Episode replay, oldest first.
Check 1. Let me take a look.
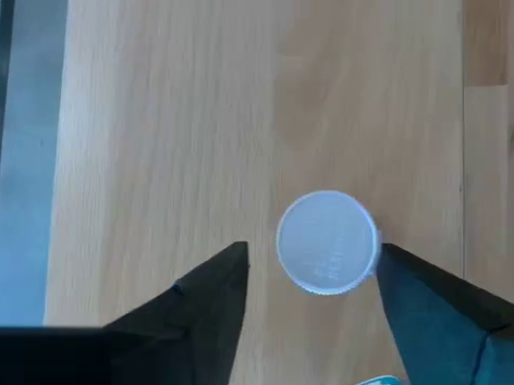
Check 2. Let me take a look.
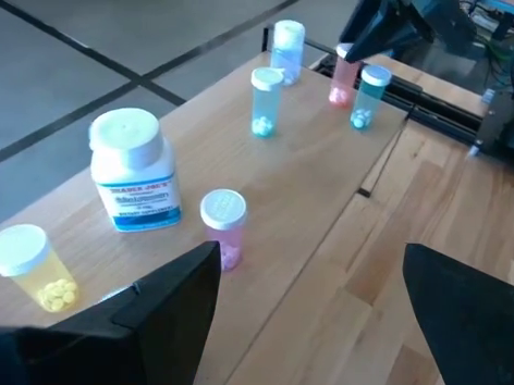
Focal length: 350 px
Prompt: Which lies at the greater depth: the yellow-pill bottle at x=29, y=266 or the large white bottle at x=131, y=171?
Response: The large white bottle sits farther back.

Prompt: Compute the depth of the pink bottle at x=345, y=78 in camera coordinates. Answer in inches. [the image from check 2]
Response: Approximately 15.6 inches.

